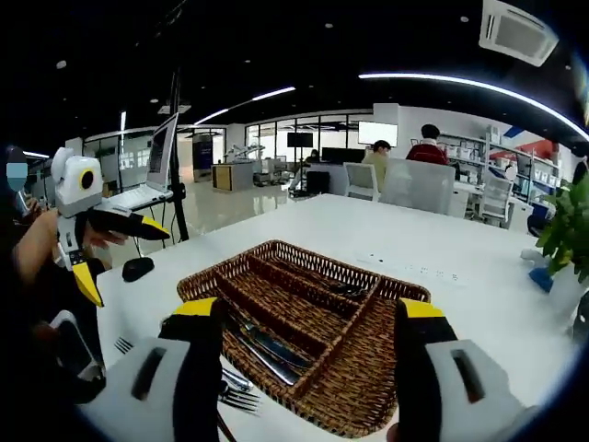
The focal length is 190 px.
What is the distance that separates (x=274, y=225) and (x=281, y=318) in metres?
0.455

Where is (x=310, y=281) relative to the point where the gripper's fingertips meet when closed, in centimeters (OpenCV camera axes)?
(0.0, 7.3, 23.7)

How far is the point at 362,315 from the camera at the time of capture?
24.6 cm

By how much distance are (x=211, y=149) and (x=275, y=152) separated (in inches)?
79.05

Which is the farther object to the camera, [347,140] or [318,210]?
[347,140]

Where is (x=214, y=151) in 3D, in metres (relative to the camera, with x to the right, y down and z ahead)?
(-2.738, -1.954, 5.252)

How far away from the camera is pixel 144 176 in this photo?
3.611 m

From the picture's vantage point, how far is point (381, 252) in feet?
1.571

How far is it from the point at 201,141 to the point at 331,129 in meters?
3.821

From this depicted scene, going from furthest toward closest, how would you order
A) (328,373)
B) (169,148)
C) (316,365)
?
1. (169,148)
2. (328,373)
3. (316,365)

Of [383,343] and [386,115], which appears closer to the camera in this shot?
[383,343]

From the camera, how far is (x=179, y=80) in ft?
1.564

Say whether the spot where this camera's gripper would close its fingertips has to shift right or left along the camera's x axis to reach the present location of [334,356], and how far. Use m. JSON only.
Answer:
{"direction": "right", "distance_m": 0.025}

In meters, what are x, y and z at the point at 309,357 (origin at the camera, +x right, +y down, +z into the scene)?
(0.006, 0.185, 0.203)

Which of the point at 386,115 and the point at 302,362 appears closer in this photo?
the point at 302,362

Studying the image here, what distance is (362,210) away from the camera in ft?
2.763

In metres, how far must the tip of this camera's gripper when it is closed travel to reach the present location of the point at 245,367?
0.130

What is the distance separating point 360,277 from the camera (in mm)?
329

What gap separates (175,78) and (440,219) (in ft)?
4.081

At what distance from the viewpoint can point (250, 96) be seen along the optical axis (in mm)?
3984

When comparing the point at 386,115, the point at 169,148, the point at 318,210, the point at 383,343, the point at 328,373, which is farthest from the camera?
the point at 386,115

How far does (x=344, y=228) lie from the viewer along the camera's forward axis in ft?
2.089

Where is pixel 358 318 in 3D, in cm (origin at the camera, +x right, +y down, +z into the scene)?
(7.4, 14.2, 23.6)

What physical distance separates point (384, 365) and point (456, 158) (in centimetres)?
440.5

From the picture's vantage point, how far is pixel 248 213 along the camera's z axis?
312.2 centimetres

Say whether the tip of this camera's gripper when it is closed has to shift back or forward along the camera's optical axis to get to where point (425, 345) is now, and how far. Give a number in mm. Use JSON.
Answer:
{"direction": "back", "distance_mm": 74}

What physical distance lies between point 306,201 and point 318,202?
0.065 metres
